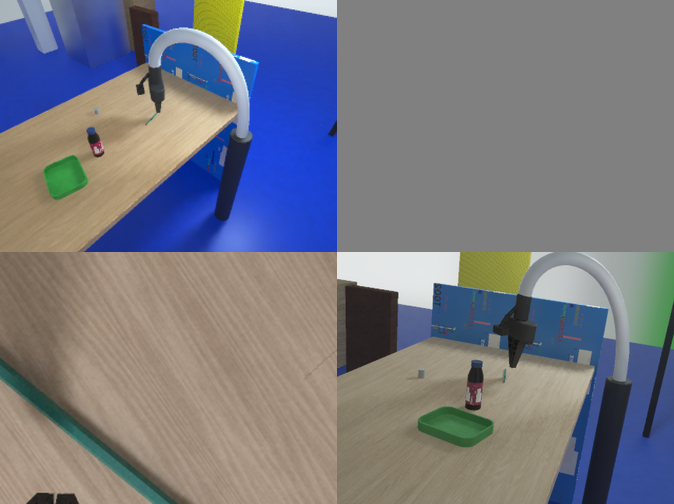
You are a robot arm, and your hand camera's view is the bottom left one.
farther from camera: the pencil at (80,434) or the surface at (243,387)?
the surface at (243,387)
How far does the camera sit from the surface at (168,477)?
16.5 cm
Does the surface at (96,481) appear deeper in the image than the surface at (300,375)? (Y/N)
N
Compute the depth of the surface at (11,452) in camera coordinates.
14.1 cm
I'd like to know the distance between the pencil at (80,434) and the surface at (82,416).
0.9 cm
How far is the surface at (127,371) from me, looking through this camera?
15.2 cm
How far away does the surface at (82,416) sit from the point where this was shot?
14.9 cm
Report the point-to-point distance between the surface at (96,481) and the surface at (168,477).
3.3 cm
